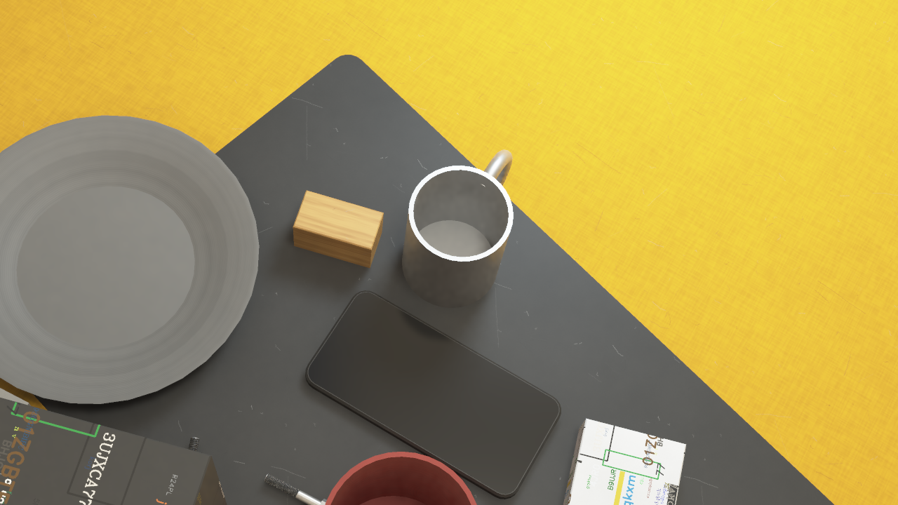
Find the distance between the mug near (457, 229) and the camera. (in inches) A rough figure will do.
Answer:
~37 in
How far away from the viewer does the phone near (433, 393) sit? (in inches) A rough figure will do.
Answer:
~35 in
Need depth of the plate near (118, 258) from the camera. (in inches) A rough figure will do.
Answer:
~36 in
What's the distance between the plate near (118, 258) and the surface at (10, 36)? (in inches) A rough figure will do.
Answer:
~8 in
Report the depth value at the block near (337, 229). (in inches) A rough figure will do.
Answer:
~36 in
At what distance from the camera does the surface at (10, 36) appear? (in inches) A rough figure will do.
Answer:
~39 in
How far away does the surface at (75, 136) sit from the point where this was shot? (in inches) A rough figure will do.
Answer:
~37 in
